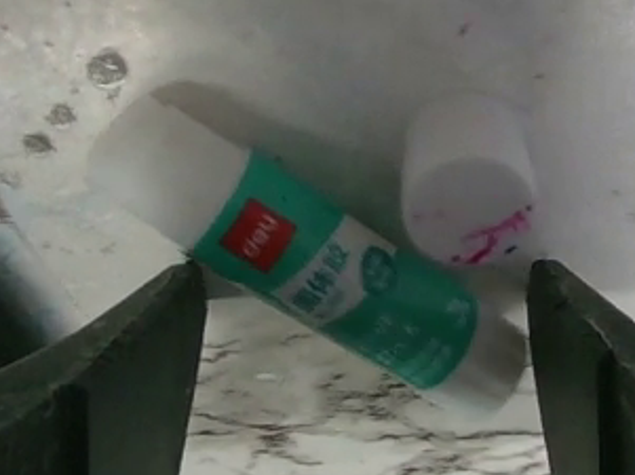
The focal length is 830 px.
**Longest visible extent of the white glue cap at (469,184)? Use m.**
About 0.027 metres, I think.

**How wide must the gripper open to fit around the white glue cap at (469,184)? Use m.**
0.019 metres

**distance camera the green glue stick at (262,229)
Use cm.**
Roughly 12.7 centimetres.

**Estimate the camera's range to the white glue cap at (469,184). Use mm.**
Depth: 118 millimetres.

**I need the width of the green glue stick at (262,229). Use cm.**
1.8 centimetres, roughly.

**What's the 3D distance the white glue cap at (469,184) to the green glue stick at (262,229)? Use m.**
approx 0.033 metres

